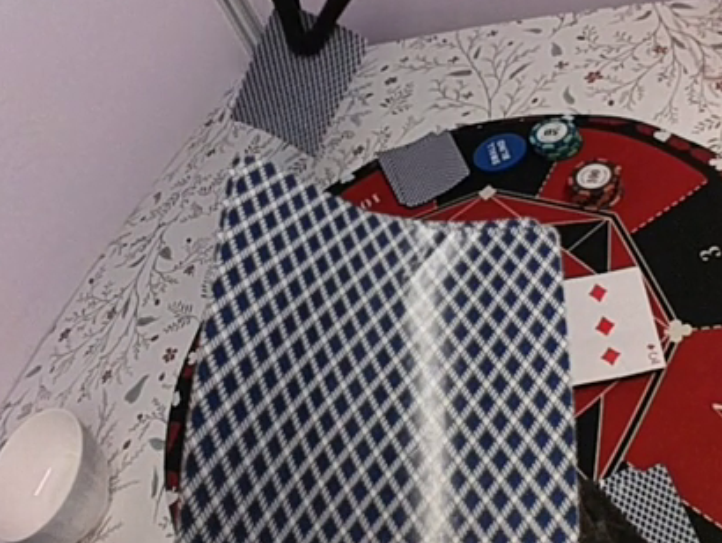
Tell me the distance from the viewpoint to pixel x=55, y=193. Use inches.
25.8 in or so.
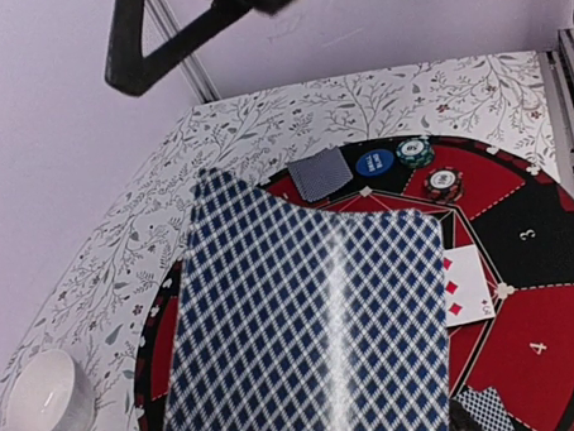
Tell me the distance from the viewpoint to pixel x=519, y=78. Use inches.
20.4 in or so.
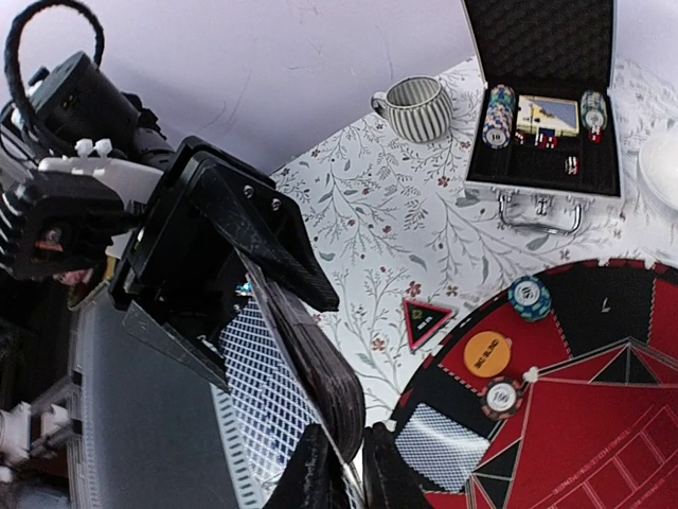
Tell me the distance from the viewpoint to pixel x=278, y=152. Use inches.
27.2 in or so.
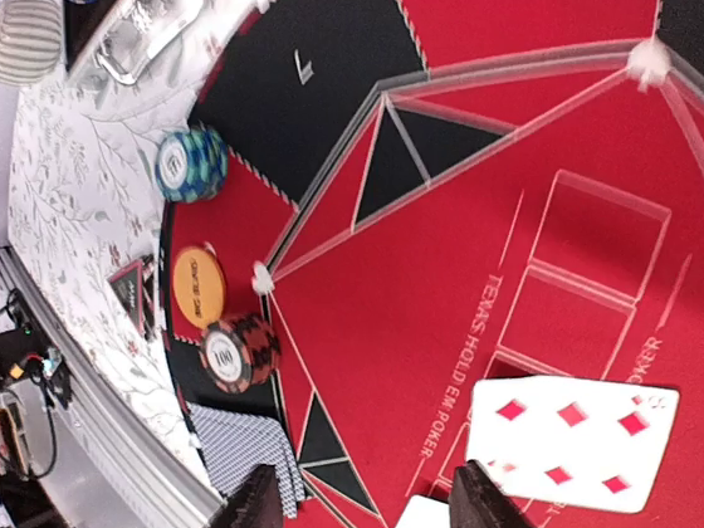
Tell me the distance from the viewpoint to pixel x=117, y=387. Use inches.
13.6 in or so.
